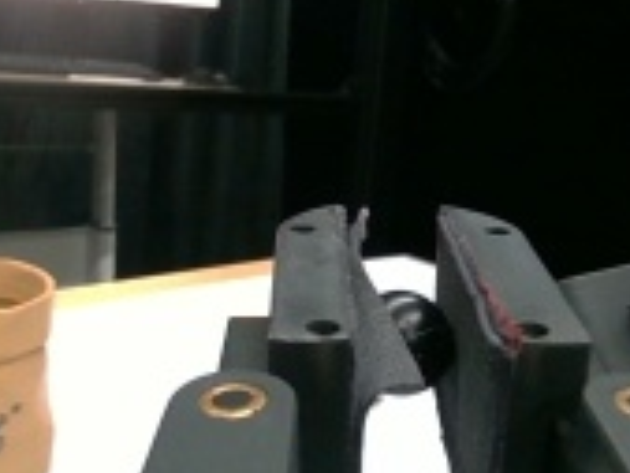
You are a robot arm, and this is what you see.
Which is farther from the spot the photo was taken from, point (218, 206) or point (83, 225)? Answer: point (218, 206)
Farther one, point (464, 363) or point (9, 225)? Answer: point (9, 225)
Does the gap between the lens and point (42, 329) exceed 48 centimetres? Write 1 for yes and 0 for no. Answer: 0
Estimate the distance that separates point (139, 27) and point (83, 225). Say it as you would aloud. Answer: fifty-two centimetres
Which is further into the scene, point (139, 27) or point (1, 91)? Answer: point (139, 27)
